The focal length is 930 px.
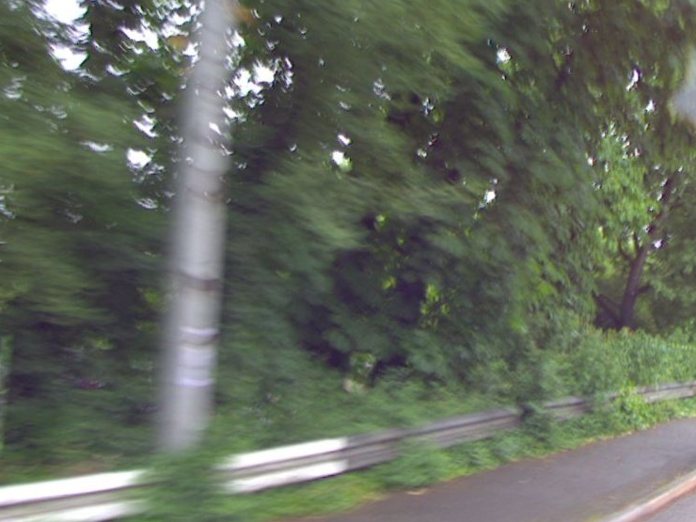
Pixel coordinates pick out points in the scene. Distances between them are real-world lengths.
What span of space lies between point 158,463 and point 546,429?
20.6 feet

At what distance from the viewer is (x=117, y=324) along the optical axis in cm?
866

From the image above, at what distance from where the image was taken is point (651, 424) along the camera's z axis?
14.4 m

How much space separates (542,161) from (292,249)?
328 centimetres

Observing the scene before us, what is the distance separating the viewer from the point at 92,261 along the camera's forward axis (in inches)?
313

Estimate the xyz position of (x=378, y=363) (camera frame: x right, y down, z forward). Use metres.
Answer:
(0.43, 1.41, 13.21)

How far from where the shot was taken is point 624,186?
19.9 meters

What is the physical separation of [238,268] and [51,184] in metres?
2.34

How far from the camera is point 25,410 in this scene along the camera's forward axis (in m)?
7.68

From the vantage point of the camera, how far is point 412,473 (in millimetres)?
8789

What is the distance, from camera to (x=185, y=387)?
6928 millimetres

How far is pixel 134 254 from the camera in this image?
802 cm

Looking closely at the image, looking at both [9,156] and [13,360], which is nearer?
[9,156]

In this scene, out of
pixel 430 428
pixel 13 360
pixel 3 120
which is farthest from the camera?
pixel 430 428

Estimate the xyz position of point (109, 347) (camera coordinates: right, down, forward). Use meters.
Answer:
(-2.54, 0.89, 9.83)

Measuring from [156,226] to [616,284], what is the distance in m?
18.3

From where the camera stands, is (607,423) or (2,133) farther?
(607,423)

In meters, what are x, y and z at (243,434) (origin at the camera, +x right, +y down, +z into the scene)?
(-0.93, 1.47, 8.15)

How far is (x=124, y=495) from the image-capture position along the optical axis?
6.21m

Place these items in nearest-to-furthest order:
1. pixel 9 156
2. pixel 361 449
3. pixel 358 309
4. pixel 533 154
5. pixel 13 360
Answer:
1. pixel 9 156
2. pixel 13 360
3. pixel 361 449
4. pixel 533 154
5. pixel 358 309

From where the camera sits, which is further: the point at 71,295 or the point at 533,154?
the point at 533,154

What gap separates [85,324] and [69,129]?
212cm

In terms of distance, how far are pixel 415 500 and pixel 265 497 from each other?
1.49 metres
